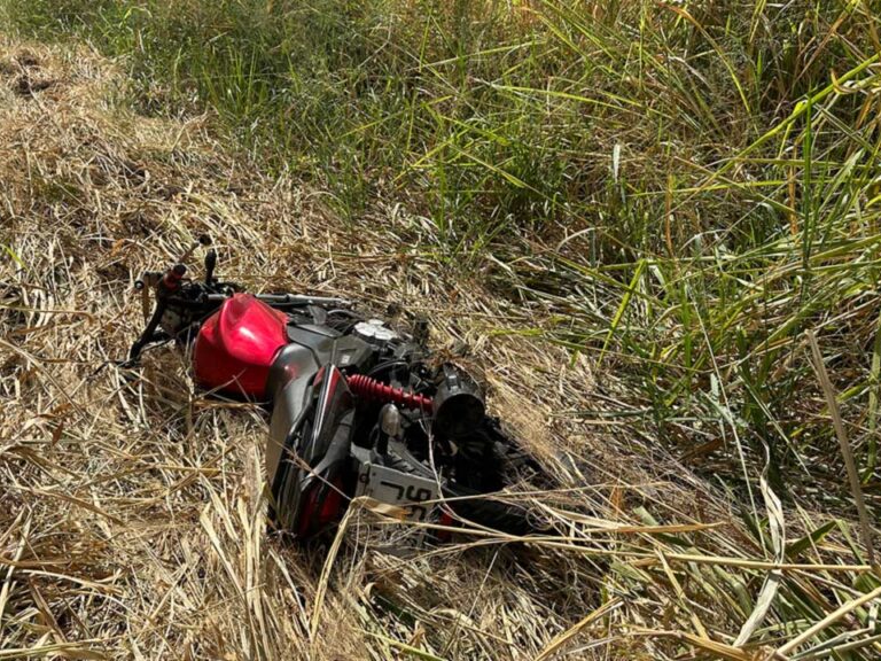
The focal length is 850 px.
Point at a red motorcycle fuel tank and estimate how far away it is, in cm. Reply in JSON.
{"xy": [239, 347], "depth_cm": 279.0}
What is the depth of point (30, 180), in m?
3.99
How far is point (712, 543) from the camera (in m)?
2.28
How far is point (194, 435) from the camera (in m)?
2.84
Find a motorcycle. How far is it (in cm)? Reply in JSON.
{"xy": [338, 405], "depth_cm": 238.5}
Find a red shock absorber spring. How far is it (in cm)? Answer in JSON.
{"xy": [387, 393], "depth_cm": 248.6}
